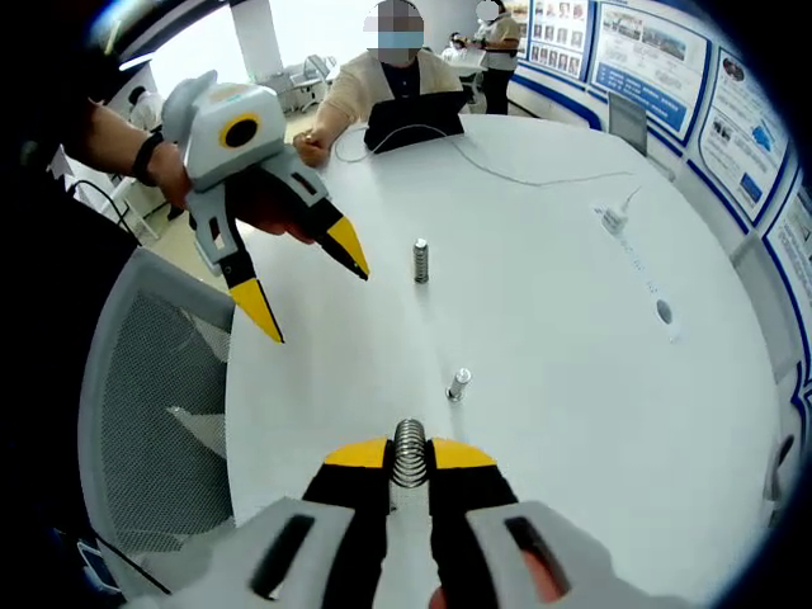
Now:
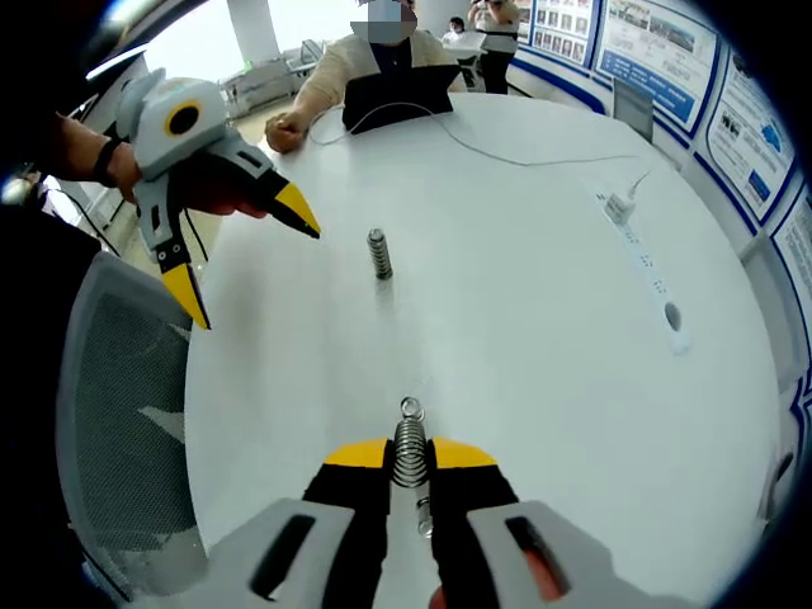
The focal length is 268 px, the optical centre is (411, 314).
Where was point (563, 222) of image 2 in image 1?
[566, 235]
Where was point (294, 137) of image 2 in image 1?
[321, 153]
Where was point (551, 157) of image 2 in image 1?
[554, 177]
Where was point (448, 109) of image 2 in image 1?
[460, 131]
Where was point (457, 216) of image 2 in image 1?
[476, 231]
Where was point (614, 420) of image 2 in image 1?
[617, 401]
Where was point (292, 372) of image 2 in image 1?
[338, 365]
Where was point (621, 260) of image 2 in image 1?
[617, 267]
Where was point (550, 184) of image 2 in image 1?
[553, 202]
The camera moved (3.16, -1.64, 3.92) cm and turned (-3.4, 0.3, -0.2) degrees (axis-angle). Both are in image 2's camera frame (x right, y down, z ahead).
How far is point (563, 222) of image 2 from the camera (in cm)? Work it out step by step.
Same point in image 1: (566, 235)
Lens distortion: too large to triangulate
Estimated depth ~ 28.4 cm
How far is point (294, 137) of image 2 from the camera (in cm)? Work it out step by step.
Same point in image 1: (321, 153)
Lens distortion: too large to triangulate
Estimated depth ~ 37.0 cm
